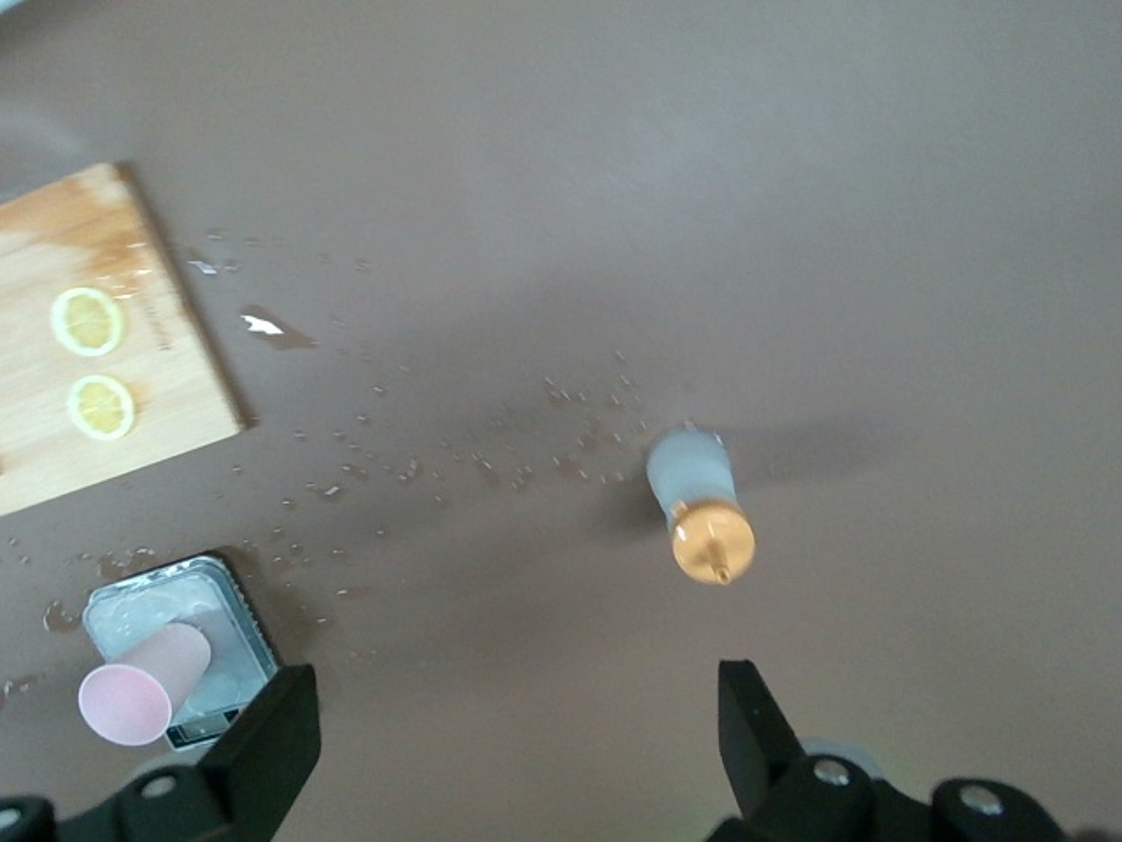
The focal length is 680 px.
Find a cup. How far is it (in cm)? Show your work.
Pixel: (130, 697)
Opposite edges: (127, 650), (171, 720)
Size in pixels = √((171 - 127)² + (720 - 650)²) = 83 px
True size ≈ 7.0 cm
Distance from the camera = focal length · true size / size in pixels = 680 · 7.0 / 83 = 57.3 cm
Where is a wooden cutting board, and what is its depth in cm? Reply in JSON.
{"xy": [79, 232], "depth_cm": 55.2}
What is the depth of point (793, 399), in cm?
57.3
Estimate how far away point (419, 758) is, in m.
0.70
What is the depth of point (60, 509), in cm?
64.4
